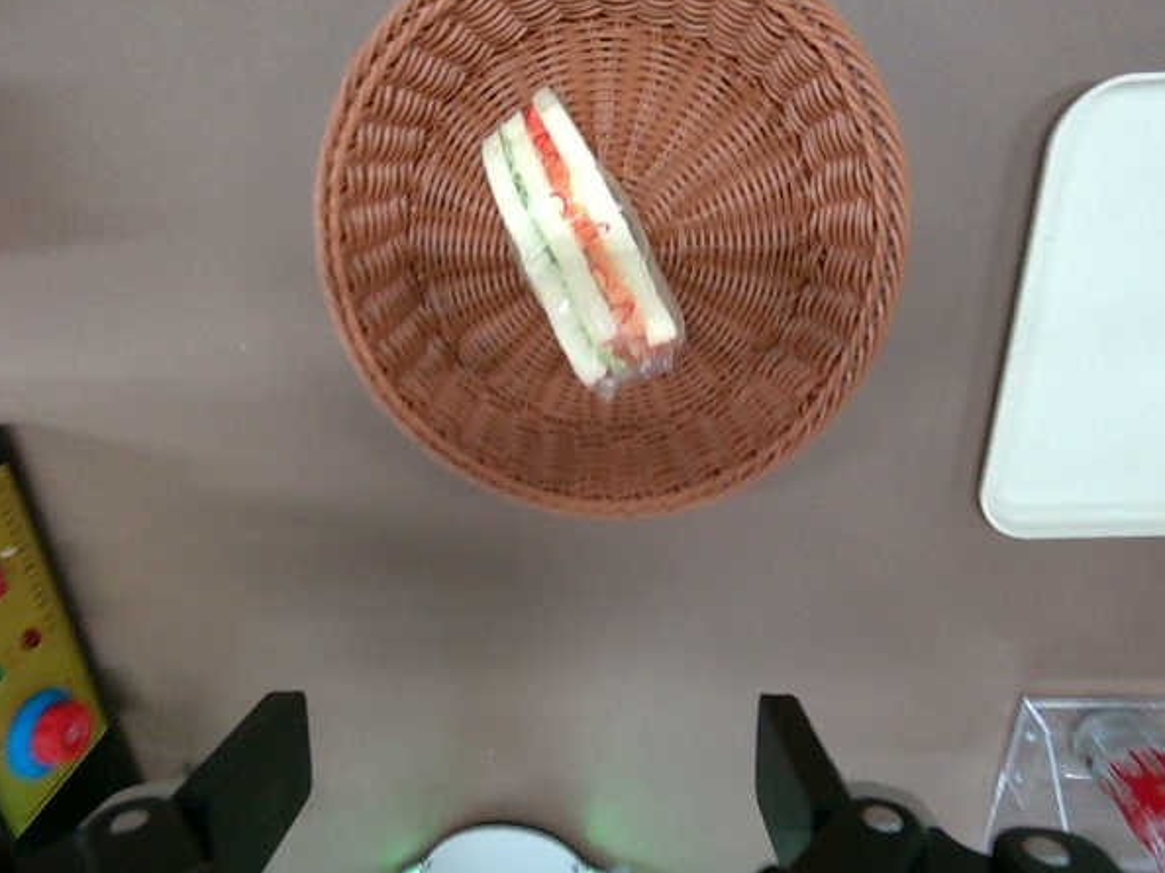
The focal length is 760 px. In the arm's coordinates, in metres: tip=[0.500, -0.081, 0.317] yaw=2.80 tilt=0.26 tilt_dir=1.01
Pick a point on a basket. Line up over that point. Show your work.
Basket: pixel (728, 97)
Spot straight below the gripper: (600, 331)
Error right in the picture ≈ 0.067 m
Error up in the picture ≈ 0.126 m
Picture right, in the arm's axes = (cos(yaw), sin(yaw)) = (cos(2.80), sin(2.80)) = (-0.942, 0.335)
Picture up, in the arm's axes = (-sin(yaw), cos(yaw)) = (-0.335, -0.942)
Move = error right × picture right + error up × picture up = 0.067 × (-0.942, 0.335) + 0.126 × (-0.335, -0.942) = (-0.105, -0.096) m
Goal = tip + move = (0.500, -0.081) + (-0.105, -0.096) = (0.395, -0.177) m
Distance to move = √((-0.105)² + (-0.096)²) = 0.142 m
Lined up before the move (within 0.02 m)? 0.142 ≥ 0.02, so no
